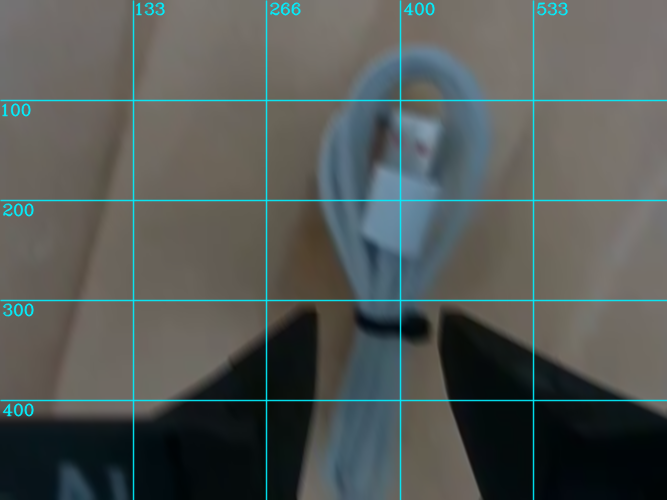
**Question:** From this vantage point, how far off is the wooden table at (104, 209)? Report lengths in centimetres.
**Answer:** 12.2

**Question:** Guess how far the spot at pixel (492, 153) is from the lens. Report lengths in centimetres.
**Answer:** 12.9

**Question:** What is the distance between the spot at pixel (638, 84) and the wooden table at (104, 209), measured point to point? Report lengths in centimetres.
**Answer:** 15.4

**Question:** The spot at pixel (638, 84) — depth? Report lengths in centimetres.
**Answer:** 12.8

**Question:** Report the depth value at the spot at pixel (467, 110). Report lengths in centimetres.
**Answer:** 9.7

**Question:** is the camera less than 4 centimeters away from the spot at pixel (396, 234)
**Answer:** No.

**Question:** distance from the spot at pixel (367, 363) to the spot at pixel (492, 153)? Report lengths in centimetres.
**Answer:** 7.0

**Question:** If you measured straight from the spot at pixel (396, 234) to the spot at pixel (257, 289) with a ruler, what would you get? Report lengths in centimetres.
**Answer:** 5.2

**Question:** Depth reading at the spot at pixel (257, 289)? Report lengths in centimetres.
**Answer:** 13.3

